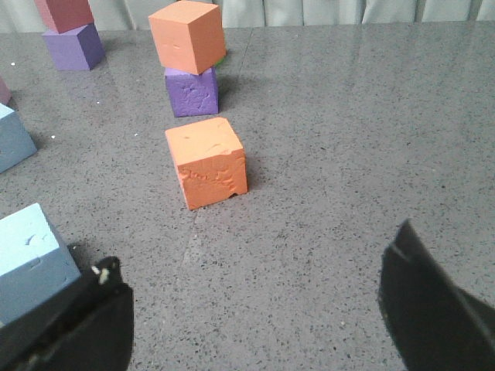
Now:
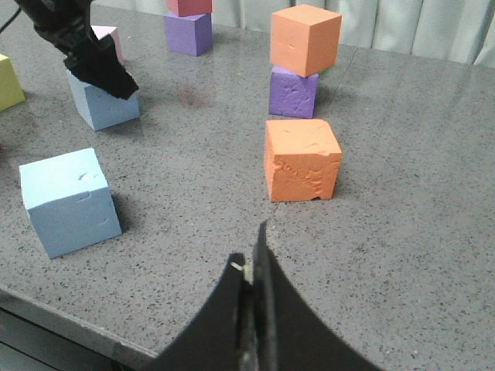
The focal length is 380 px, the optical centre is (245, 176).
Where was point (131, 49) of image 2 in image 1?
[17, 76]
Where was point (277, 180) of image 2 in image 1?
[188, 188]
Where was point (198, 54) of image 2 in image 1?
[91, 68]
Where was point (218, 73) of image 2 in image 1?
[116, 84]
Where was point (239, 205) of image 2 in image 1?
[158, 222]
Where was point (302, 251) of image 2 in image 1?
[227, 253]
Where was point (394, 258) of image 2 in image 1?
[312, 236]
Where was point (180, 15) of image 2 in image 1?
[60, 31]
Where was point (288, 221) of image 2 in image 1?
[210, 225]
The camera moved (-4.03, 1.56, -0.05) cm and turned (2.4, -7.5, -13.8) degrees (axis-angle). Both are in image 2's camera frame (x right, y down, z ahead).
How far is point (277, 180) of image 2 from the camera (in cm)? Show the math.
In image 1: (188, 188)
Lens distortion: small
With the camera's turn undone = (188, 188) rotated by (-2.4, 7.5, 13.8) degrees = (235, 196)
Parallax in x = 235 - 277 = -42 px
Pixels from centre = 235 - 245 = -10 px
Depth = (focal length · move right - pixels from centre · move ahead) / parallax = (380 · (-4.03) - (-10) · (-0.05)) / (-42) = (-1531.4 - 0.5) / (-42) = -1531.9 / (-42) = 36.5 cm
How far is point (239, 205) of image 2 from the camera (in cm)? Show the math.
In image 1: (158, 222)
Lens distortion: small
With the camera's turn undone = (158, 222) rotated by (-2.4, 7.5, 13.8) degrees = (198, 221)
Parallax in x = 198 - 239 = -41 px
Pixels from centre = 198 - 245 = -47 px
Depth = (focal length · move right - pixels from centre · move ahead) / parallax = (380 · (-4.03) - (-47) · (-0.05)) / (-41) = (-1531.4 - 2.35) / (-41) = -1533.75 / (-41) = 37.4 cm
